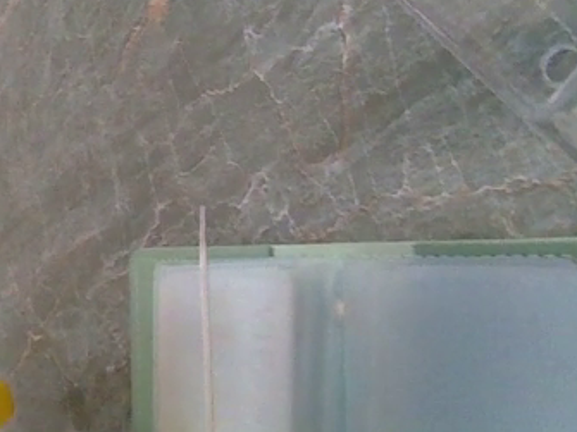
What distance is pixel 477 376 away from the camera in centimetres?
12.9

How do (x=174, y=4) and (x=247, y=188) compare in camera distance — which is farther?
(x=174, y=4)

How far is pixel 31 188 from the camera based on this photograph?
0.290 metres

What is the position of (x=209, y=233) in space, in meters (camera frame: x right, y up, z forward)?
(-0.024, -0.005, 0.201)

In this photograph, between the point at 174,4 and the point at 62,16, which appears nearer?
the point at 174,4

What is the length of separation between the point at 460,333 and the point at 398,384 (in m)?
0.018

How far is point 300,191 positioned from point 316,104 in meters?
0.023

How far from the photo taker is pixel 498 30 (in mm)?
143

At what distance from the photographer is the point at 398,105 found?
6.23 inches

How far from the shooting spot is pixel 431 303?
0.137 meters

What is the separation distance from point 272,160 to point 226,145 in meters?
0.021

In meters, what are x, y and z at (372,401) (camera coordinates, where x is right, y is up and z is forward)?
(0.018, -0.040, 0.145)

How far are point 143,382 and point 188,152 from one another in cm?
7.8

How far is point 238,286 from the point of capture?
0.175 meters

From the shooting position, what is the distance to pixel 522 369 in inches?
4.87

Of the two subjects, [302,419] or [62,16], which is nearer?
[302,419]

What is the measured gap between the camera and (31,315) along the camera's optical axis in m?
0.281
